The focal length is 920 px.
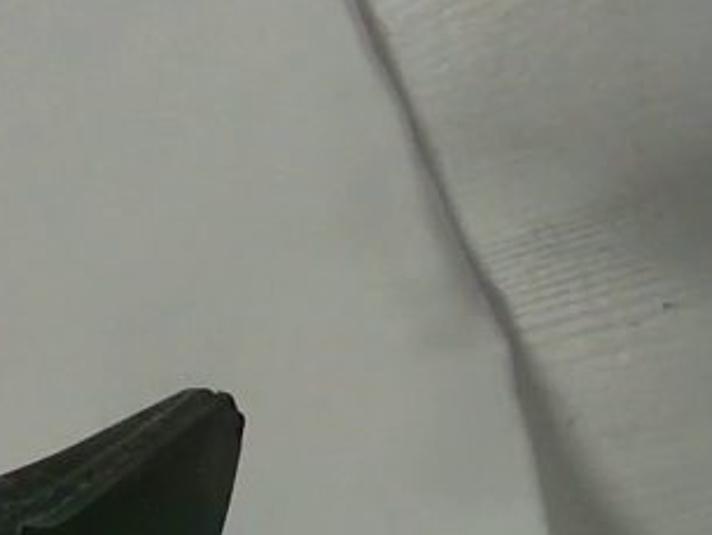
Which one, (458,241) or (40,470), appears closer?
(40,470)

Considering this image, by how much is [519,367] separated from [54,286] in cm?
12.8

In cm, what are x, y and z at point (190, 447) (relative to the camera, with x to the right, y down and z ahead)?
(-2.2, 2.5, 13.2)

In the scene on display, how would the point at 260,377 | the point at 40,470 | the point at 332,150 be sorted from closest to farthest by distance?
the point at 40,470 < the point at 332,150 < the point at 260,377

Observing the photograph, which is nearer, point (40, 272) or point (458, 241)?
point (458, 241)

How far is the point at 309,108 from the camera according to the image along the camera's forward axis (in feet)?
0.70

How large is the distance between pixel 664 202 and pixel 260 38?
0.10 metres

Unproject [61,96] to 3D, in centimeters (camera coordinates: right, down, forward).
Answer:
(-7.2, -4.2, 23.8)

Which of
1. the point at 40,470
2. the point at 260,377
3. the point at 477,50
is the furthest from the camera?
the point at 260,377

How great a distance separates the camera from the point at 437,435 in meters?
0.23

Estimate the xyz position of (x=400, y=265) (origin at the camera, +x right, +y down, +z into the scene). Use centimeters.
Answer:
(1.1, -0.1, 21.8)

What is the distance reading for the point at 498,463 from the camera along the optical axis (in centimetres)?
22.7

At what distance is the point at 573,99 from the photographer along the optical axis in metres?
0.19

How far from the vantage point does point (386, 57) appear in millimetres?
202

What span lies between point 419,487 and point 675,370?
0.07 metres

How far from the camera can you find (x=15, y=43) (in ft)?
0.78

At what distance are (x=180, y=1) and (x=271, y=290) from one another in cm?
7.2

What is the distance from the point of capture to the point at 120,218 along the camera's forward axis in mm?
244

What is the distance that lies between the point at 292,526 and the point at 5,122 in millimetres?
130

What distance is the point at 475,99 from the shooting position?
0.20 meters

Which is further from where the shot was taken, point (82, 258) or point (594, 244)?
point (82, 258)

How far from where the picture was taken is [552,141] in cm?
19.4
